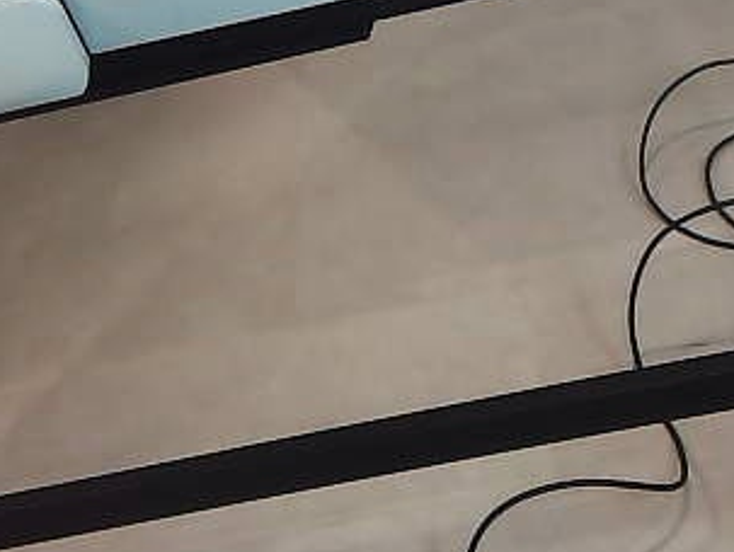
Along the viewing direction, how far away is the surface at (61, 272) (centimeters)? 168.9 centimeters
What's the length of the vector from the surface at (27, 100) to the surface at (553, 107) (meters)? 1.170 meters
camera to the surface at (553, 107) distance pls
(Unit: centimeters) 164.9 centimeters
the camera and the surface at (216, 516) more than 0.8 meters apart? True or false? True
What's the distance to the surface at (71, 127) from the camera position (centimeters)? 202.1 centimeters
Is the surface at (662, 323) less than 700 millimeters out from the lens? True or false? False
